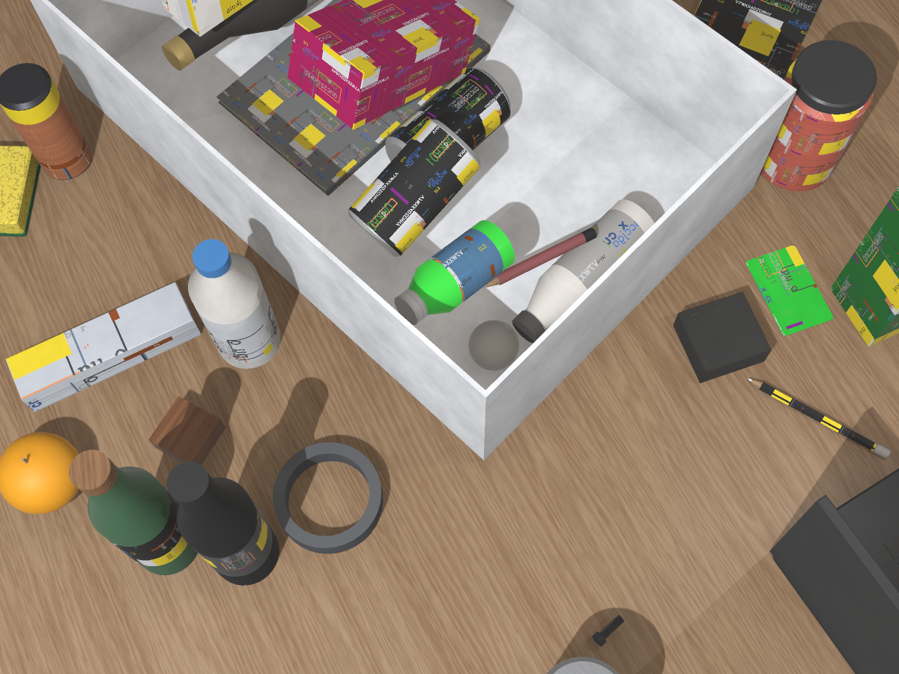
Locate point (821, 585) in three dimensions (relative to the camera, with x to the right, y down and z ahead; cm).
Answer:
(29.9, 20.0, 92.5)

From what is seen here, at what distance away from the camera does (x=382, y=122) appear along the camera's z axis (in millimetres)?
1194

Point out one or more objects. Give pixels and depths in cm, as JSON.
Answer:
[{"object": "pencil", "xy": [822, 419], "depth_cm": 106.5}, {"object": "bottle", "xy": [456, 272], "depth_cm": 102.0}]

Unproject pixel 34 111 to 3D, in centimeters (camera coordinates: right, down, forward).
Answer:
(-38.9, -21.1, 107.5)

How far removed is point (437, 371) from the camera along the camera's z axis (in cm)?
96.2

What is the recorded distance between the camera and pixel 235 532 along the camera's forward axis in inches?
35.09

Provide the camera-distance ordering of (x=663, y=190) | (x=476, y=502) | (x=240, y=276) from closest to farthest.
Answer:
(x=240, y=276) < (x=476, y=502) < (x=663, y=190)

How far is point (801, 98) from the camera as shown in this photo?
1.048 m

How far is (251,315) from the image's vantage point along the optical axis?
1.011 m

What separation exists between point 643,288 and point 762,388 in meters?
0.145

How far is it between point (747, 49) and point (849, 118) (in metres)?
0.215

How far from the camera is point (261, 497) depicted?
3.458 ft

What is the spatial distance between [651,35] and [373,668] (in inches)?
25.35

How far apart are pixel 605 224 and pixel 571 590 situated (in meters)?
0.345

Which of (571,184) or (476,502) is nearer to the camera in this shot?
(476,502)

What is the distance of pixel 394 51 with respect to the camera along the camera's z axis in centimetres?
104.7

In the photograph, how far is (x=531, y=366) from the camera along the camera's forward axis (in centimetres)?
95.5

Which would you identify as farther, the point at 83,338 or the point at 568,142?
the point at 568,142
